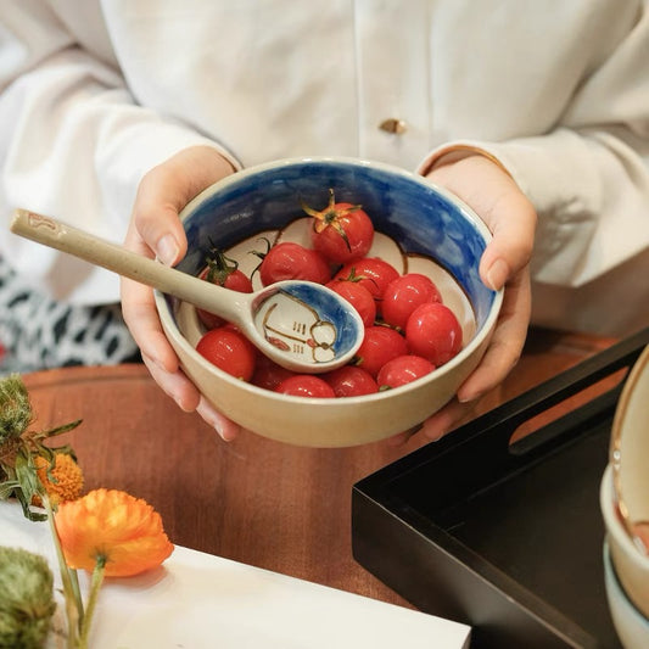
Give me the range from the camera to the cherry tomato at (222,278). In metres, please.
0.595
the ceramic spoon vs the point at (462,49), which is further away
point at (462,49)
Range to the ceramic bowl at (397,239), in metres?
0.632
